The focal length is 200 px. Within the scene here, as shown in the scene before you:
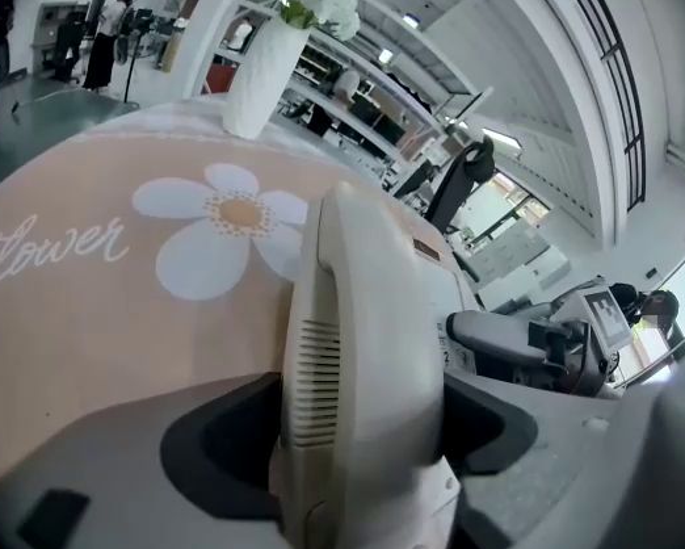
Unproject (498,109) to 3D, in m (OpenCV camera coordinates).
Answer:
(2.559, -2.786, 2.160)

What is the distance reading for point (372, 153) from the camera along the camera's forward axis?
86.01 inches

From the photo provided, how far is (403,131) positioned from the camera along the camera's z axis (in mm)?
1953

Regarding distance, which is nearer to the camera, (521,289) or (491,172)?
(491,172)

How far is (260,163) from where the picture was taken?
235 mm

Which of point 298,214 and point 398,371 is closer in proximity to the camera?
point 398,371

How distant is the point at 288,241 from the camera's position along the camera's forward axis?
18.2 centimetres

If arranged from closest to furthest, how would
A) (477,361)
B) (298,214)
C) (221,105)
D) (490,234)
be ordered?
(477,361) → (298,214) → (221,105) → (490,234)

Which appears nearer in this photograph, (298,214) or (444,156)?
(298,214)

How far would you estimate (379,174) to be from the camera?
84.53 inches

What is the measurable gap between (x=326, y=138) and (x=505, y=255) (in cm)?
338.7

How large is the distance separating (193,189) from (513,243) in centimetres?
407.4

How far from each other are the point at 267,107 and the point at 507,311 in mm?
3642

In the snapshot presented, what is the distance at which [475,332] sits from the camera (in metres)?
0.11

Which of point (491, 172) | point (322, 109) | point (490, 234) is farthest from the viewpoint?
point (490, 234)

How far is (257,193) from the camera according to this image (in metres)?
0.20

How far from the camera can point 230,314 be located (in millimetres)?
116

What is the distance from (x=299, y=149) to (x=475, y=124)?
499.6 cm

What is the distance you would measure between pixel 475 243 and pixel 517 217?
1112 mm

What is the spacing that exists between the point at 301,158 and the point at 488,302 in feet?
11.98

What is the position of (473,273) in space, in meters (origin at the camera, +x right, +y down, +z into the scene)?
(0.761, -0.002, 1.021)

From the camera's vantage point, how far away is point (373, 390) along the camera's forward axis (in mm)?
61

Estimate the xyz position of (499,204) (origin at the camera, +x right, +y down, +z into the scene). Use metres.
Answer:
(3.572, -1.620, 3.627)
